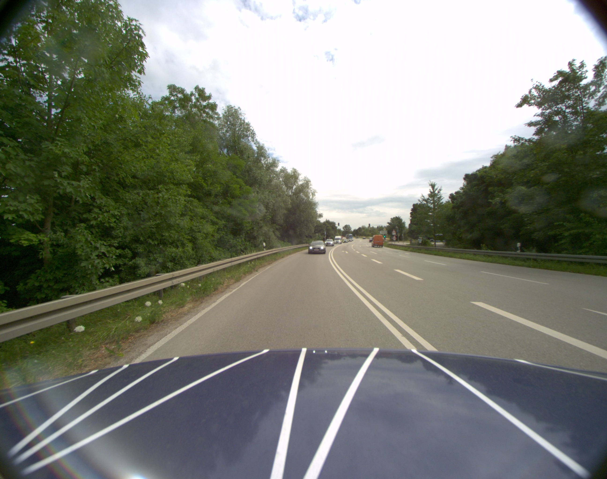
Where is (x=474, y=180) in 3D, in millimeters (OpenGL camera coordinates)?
(19529, 7040, -24486)

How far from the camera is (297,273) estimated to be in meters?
10.7

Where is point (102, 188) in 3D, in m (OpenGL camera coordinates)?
(-6.85, 1.81, -7.22)

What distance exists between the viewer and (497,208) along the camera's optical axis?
838 inches

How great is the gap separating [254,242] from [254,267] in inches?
441

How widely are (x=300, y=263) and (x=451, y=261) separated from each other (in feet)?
38.0

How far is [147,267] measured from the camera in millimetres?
7155

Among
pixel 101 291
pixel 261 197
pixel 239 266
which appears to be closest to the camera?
pixel 101 291

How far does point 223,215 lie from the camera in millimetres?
14064

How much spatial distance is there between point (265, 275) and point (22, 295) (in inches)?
274

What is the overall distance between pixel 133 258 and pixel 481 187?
1194 inches

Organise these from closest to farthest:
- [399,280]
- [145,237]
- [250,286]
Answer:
[145,237]
[250,286]
[399,280]

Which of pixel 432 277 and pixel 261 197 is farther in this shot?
pixel 261 197

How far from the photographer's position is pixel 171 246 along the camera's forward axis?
27.4 feet

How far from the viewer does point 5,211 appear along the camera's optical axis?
3470 millimetres

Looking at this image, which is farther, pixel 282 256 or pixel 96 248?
pixel 282 256

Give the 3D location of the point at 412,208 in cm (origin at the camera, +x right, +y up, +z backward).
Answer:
(2829, 878, -5614)

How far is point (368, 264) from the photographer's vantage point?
14240 mm

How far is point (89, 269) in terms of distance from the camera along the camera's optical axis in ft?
15.2

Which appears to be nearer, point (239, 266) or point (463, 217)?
point (239, 266)

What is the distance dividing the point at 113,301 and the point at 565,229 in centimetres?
1874

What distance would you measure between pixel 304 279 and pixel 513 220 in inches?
908

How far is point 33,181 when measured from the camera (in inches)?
151
